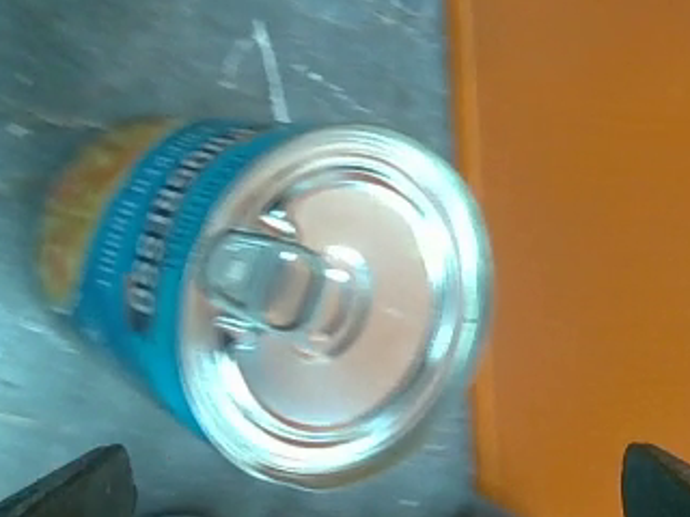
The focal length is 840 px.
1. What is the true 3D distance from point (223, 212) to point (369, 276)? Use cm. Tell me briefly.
Straight-line distance, point (223, 212) to point (369, 276): 4.1 centimetres.
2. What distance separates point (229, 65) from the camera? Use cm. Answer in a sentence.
The range from the camera to point (229, 65) is 28.7 centimetres.
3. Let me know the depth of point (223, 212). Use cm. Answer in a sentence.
The range from the camera to point (223, 212) is 17.4 centimetres.
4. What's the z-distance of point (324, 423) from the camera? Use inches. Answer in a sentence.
Point (324, 423) appears at a camera distance of 7.7 inches.
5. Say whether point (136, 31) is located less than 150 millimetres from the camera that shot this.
No.
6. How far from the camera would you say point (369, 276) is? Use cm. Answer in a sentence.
Point (369, 276) appears at a camera distance of 19.8 centimetres.
